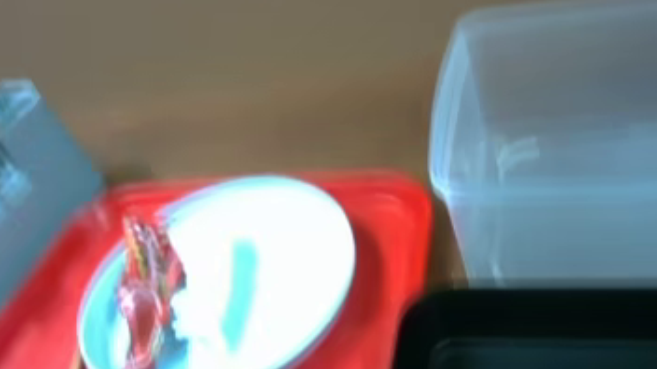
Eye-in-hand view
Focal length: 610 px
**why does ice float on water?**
ice is less dense than liquid water because water expands when it freezes.

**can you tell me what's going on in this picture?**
it's a blurry view of a white plate on a red tray, with a crinkly reddish item on the plate, a clear plastic container to the right and something black in the bottom corner.

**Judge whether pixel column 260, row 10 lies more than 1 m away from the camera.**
no

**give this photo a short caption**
blurry plate on a red tray

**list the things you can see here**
red tray, white plate, crinkly reddish item, clear plastic container, black object, grayish object

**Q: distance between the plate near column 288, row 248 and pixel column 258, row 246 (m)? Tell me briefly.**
Just about 0.024 m.

